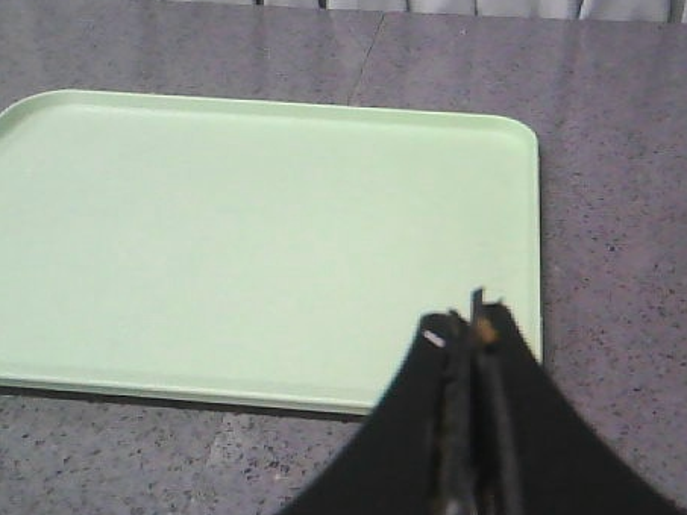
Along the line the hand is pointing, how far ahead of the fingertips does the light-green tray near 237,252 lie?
27.8 centimetres.
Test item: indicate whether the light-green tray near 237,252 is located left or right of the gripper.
Left.
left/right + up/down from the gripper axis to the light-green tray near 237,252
Left: 12.6 centimetres and down: 12.4 centimetres.
